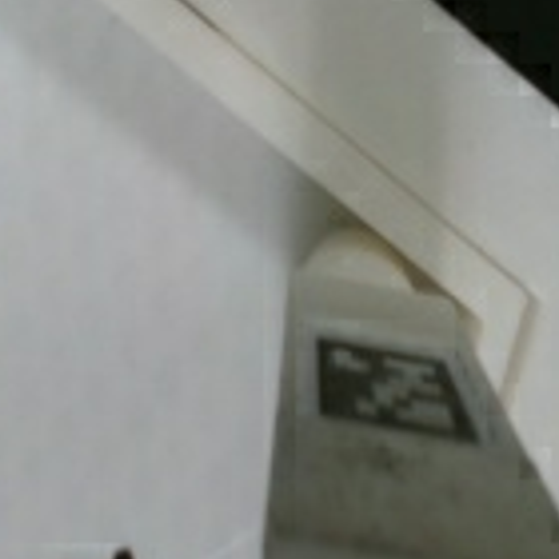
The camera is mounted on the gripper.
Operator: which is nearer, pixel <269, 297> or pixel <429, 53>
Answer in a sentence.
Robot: Pixel <429, 53> is nearer.
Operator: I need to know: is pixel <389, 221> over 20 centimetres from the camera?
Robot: No
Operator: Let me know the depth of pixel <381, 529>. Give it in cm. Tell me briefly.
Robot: About 6.7 centimetres from the camera.
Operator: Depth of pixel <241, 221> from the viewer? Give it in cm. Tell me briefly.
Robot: Approximately 15.0 centimetres.
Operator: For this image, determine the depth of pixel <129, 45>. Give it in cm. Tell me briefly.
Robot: Roughly 14.9 centimetres from the viewpoint.
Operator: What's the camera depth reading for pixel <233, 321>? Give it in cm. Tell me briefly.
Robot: Estimated at 15.2 centimetres.
